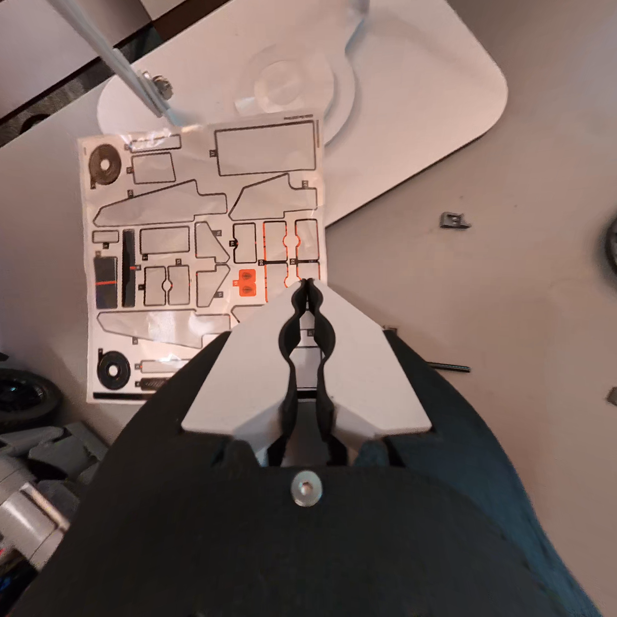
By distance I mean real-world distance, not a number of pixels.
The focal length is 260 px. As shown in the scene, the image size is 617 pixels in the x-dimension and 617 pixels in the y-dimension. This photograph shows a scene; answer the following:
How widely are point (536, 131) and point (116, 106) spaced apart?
264mm

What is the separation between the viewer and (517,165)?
149 millimetres

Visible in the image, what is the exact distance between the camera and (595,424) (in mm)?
132

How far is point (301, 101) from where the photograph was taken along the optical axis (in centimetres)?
15.3

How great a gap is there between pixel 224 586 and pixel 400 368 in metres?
0.062

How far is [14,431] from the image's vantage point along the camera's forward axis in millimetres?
131

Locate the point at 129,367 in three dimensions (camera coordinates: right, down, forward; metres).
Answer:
(-0.110, 0.036, 0.159)

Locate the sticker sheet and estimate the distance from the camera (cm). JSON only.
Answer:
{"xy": [200, 240], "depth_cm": 16.0}

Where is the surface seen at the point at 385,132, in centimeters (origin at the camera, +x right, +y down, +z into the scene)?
(4.6, -10.6, 15.5)

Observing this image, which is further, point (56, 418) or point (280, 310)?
point (56, 418)

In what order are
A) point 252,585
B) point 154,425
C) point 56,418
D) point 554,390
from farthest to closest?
point 56,418 > point 554,390 > point 154,425 > point 252,585

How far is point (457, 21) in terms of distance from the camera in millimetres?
157

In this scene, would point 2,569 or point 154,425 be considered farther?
point 2,569

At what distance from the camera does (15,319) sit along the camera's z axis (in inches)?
6.70

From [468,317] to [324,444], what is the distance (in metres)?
0.107

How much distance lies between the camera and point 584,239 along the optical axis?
14.1 centimetres

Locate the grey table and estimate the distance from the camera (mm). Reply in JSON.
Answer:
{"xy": [468, 283], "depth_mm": 145}

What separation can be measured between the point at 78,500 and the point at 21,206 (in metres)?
0.193

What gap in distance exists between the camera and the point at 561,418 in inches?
5.27
